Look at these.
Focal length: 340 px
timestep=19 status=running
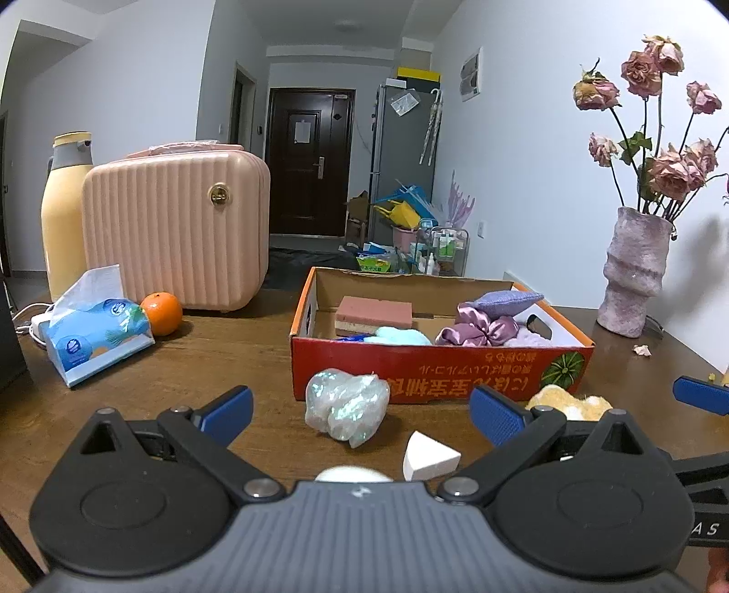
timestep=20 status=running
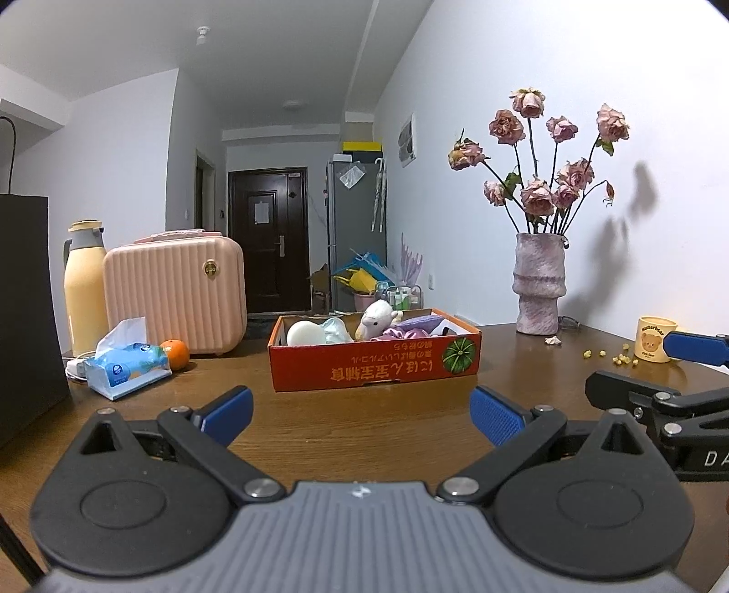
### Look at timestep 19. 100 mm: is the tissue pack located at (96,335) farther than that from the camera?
yes

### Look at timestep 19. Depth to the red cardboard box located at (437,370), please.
312 mm

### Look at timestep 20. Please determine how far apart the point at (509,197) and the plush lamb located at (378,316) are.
396 mm

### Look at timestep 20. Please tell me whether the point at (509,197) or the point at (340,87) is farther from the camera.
the point at (340,87)

